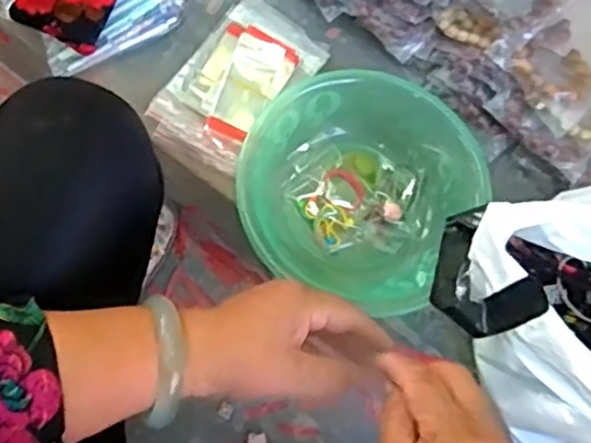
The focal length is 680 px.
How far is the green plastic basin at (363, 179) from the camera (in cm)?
67.7
